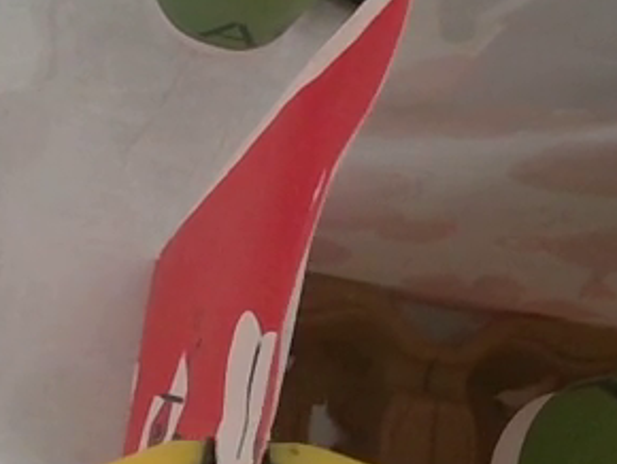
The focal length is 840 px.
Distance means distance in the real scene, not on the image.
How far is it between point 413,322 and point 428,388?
24mm

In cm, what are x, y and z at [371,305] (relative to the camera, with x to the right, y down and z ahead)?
(2.2, 2.6, 31.0)

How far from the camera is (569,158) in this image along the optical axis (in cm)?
18.0

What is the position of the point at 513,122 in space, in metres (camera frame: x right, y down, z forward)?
(0.040, -0.021, 0.165)

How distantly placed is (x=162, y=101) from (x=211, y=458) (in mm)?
278

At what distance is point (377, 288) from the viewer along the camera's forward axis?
305mm

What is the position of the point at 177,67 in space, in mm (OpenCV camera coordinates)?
(-56, -71, 352)

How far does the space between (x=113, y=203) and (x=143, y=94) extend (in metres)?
0.049

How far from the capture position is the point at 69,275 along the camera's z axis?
0.323m

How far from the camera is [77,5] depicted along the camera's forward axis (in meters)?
0.344

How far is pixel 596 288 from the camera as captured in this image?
0.271m

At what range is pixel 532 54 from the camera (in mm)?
136

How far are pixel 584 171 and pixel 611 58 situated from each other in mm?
52

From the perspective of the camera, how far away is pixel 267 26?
321 mm

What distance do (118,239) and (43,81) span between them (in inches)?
2.86

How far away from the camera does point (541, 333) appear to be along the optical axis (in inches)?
12.48

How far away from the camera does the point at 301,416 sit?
12.26 inches

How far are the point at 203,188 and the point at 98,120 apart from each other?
5.2cm
